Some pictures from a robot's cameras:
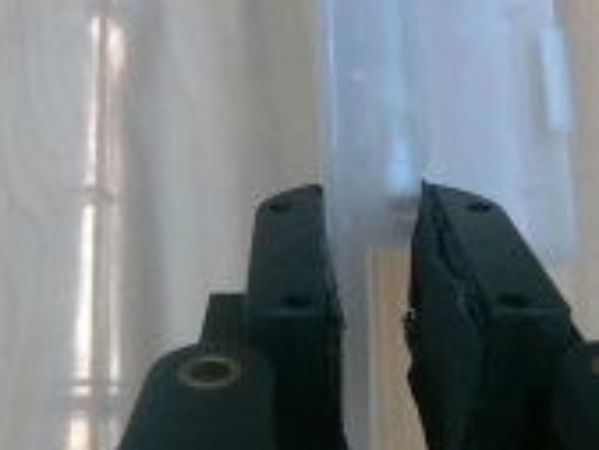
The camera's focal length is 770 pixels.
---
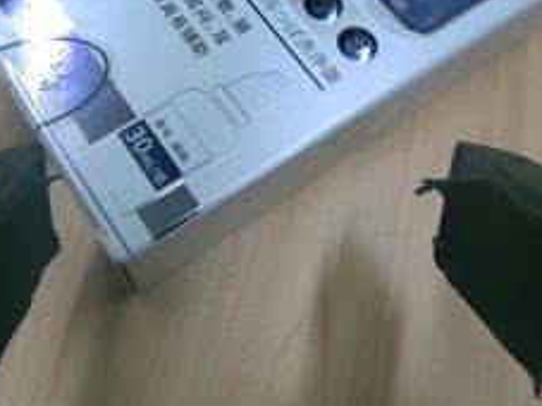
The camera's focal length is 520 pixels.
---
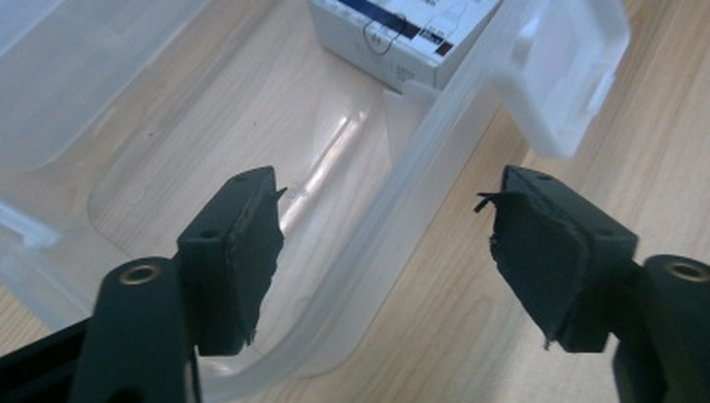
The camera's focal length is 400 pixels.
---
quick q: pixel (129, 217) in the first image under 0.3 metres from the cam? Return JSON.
{"estimate": true}
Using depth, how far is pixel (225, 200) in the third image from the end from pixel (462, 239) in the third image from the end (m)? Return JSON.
{"estimate_m": 0.117}
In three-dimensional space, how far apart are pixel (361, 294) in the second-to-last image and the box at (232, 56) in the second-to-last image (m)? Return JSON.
{"estimate_m": 0.061}
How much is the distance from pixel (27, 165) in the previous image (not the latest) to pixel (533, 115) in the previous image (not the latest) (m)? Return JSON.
{"estimate_m": 0.128}
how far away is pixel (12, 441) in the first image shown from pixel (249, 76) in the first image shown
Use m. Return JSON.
{"estimate_m": 0.116}
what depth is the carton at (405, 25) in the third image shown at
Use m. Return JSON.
{"estimate_m": 0.203}
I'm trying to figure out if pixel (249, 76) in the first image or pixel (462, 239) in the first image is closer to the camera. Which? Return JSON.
{"estimate": "pixel (462, 239) in the first image"}
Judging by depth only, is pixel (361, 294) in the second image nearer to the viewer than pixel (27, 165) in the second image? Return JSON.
{"estimate": false}
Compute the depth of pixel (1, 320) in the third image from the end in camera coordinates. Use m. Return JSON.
{"estimate_m": 0.209}
